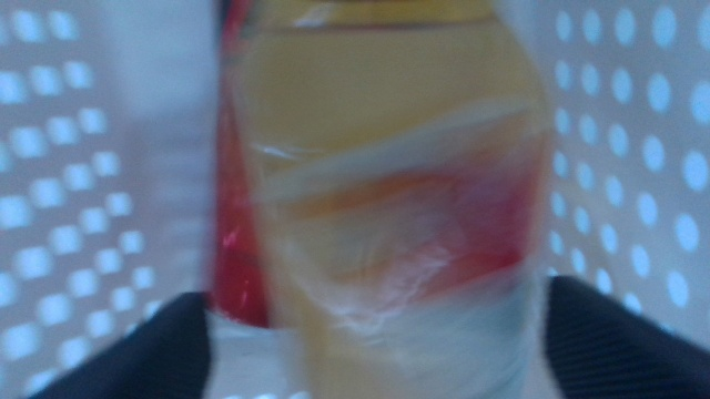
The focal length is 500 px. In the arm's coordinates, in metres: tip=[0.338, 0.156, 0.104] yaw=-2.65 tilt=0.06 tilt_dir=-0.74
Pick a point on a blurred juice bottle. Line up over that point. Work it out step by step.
Blurred juice bottle: at (387, 190)
Spot straight below the gripper: (370, 184)
Gap right in the image ~ 0.008 m
Gap up in the image ~ -0.003 m
Image right, in the arm's axes = (cos(yaw), sin(yaw)) = (cos(-2.65), sin(-2.65)) = (-0.882, -0.472)
Image up, in the arm's axes = (-sin(yaw), cos(yaw)) = (0.472, -0.882)
Move = gap right * image right + gap up * image up = 0.008 * (-0.882, -0.472) + (-0.003) * (0.472, -0.882) = (-0.008, -0.001) m
Goal = tip + move = (0.338, 0.156) + (-0.008, -0.001) = (0.330, 0.155) m
Length of the move = sqrt((-0.008)**2 + (-0.001)**2) = 0.008 m
Already lined up (within 0.02 m)? 0.008 < 0.02, so yes
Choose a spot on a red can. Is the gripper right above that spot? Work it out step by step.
Red can: at (240, 244)
Spot straight below the gripper: (370, 184)
Gap right in the image ~ -0.060 m
Gap up in the image ~ -0.022 m
Image right, in the arm's axes = (cos(yaw), sin(yaw)) = (cos(-2.65), sin(-2.65)) = (-0.882, -0.472)
Image up, in the arm's axes = (-sin(yaw), cos(yaw)) = (0.472, -0.882)
Move = gap right * image right + gap up * image up = -0.060 * (-0.882, -0.472) + (-0.022) * (0.472, -0.882) = (0.043, 0.048) m
Goal = tip + move = (0.338, 0.156) + (0.043, 0.048) = (0.381, 0.204) m
Length of the move = sqrt(0.043**2 + 0.048**2) = 0.064 m
Lined up (within 0.02 m)? 0.064 >= 0.02, so no
